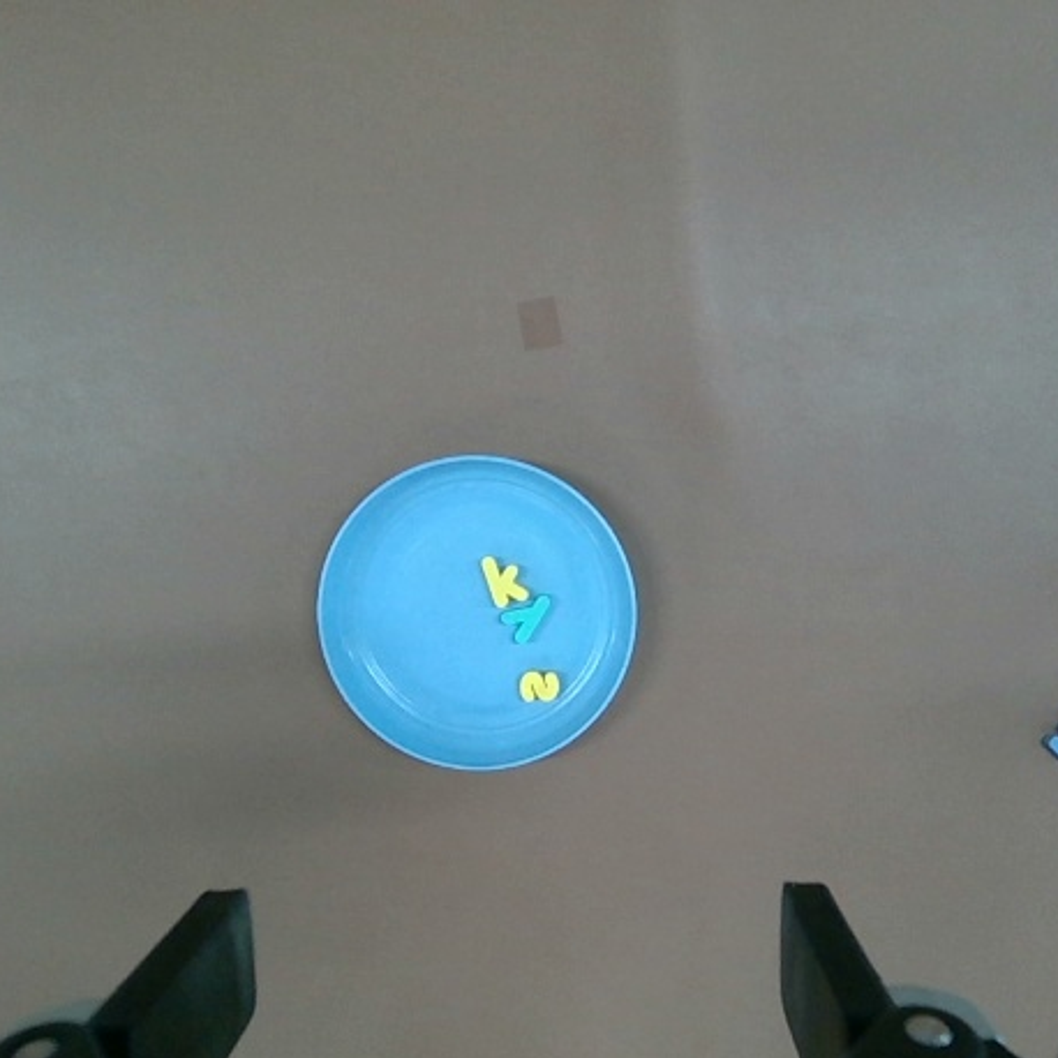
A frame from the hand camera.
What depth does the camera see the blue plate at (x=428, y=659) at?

57.9 centimeters

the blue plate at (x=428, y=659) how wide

19.8 centimeters

